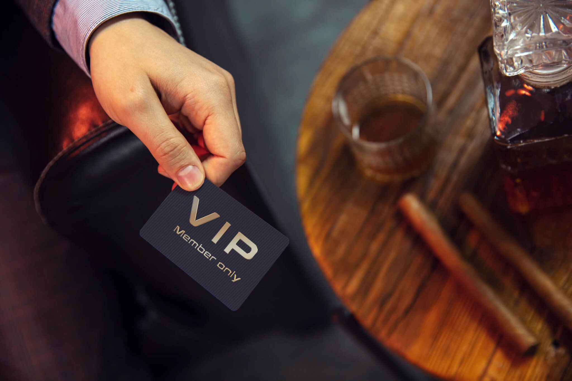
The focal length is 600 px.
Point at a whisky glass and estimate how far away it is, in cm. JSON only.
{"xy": [386, 117], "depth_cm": 55.4}
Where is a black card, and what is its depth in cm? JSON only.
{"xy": [214, 241], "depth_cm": 35.0}
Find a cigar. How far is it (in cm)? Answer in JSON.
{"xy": [466, 273], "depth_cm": 49.1}
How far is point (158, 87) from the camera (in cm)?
40.3
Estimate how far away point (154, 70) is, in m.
0.40
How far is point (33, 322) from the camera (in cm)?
61.9
